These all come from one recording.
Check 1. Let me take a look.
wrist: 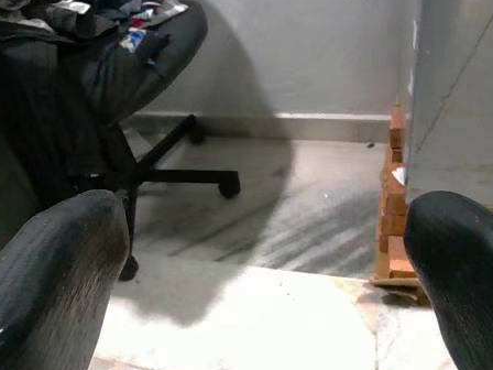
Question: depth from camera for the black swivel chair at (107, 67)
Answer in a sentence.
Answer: Along the camera's viewing axis, the black swivel chair at (107, 67) is 82.8 cm out.

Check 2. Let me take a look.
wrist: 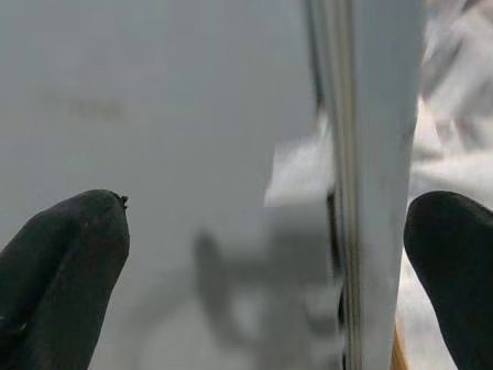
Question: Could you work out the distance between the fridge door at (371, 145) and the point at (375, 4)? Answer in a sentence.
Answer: Going straight from the fridge door at (371, 145) to the point at (375, 4) covers 5.7 cm.

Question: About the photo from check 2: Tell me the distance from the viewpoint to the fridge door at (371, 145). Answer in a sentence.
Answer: The depth of the fridge door at (371, 145) is 16.8 cm.

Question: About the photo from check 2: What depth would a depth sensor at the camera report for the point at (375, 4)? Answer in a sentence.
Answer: The camera sees the point at (375, 4) at a depth of 12.5 cm.

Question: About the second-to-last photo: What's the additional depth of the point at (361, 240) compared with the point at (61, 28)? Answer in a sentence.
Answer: Compared with the point at (61, 28), the point at (361, 240) is farther from the lens by 25.2 cm.

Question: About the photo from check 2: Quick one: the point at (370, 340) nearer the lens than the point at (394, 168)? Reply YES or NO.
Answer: NO

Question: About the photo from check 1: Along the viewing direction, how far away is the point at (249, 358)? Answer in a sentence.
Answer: The estimated depth of the point at (249, 358) from the camera is 87.7 cm.

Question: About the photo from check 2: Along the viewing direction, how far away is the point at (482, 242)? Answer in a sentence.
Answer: As far as I can tell, the point at (482, 242) is 7.8 cm from the camera.

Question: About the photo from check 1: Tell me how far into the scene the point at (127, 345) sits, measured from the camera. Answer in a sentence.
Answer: The range from the camera to the point at (127, 345) is 94.5 cm.

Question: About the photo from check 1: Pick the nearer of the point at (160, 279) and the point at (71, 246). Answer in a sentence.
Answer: Of the point at (71, 246) and the point at (160, 279), the one nearer the lens is the point at (71, 246).

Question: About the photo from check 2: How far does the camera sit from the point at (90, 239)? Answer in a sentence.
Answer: The image puts the point at (90, 239) at a depth of 8.2 cm.

